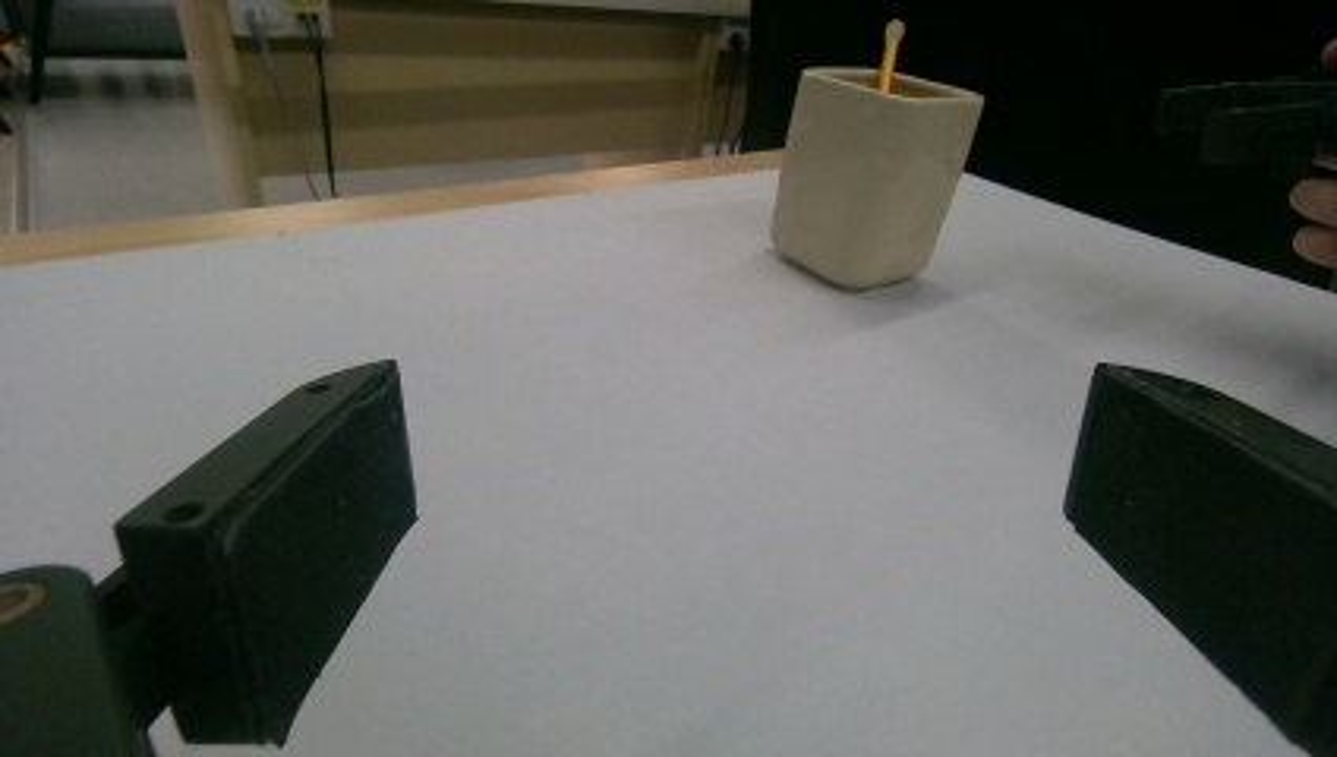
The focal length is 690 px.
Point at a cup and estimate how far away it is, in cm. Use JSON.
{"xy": [875, 175], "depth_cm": 35.9}
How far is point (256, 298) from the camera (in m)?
0.317
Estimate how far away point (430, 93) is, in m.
1.553
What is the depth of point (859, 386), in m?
0.316
